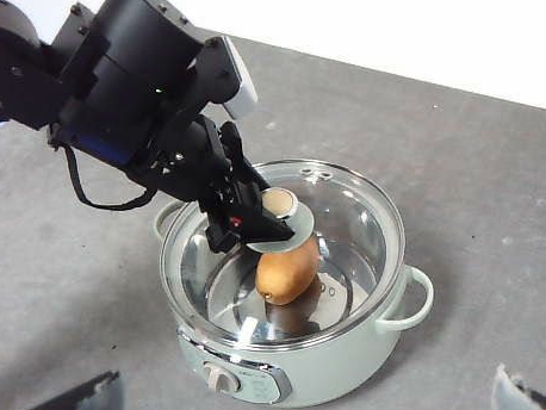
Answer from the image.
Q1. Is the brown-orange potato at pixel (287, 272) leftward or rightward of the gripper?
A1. Left.

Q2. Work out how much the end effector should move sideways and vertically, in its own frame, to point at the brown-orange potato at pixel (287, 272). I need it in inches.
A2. Left by 1.2 inches, down by 4.6 inches.

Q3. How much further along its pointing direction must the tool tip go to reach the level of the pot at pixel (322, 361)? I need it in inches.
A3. 12.1 inches.

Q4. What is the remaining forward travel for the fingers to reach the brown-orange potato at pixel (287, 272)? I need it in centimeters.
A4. 39.7 centimeters.

